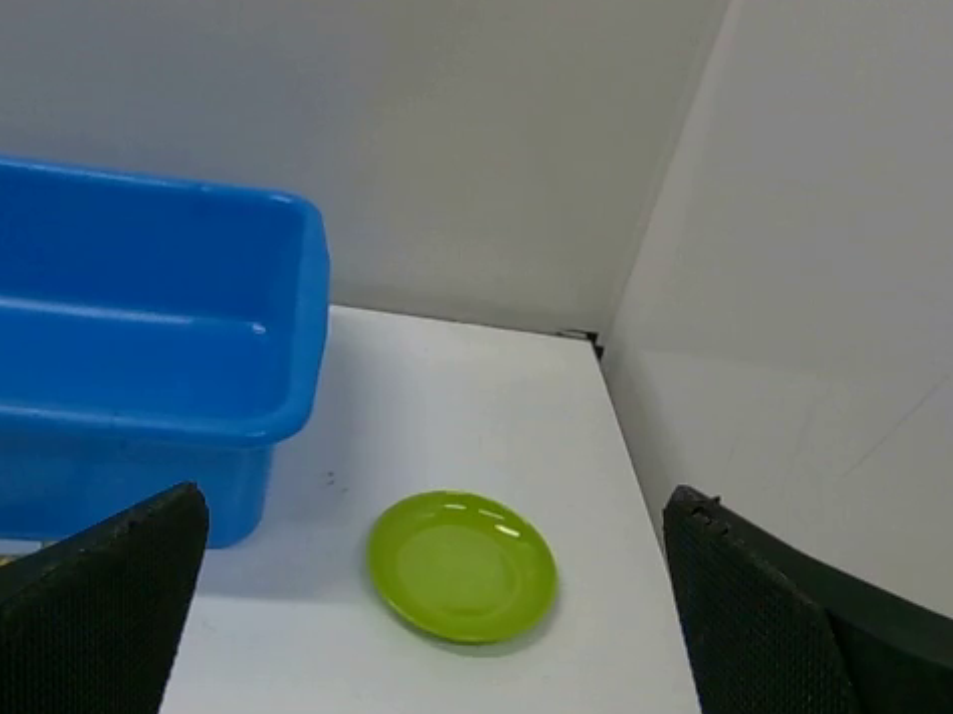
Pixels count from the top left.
The real-world width of the lime-green plate near (461, 566) is close to 14.8 centimetres.
